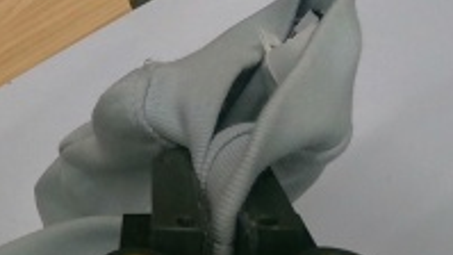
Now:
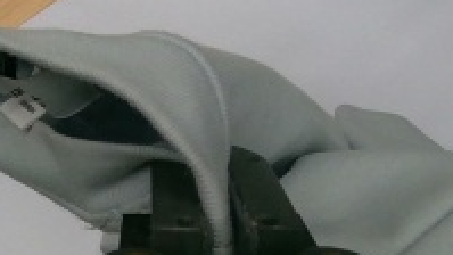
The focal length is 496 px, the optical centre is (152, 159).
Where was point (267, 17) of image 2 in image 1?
hidden
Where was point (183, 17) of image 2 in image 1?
hidden
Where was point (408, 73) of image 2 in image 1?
out of view
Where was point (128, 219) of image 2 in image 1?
on the gripper
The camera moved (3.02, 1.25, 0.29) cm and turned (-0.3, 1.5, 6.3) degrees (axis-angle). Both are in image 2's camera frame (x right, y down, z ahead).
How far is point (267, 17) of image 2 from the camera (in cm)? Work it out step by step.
Same point in image 1: hidden, so can't triangulate
Depth ≈ 37.9 cm
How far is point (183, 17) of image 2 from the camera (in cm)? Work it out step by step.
Same point in image 1: hidden, so can't triangulate
Depth ≈ 38.2 cm
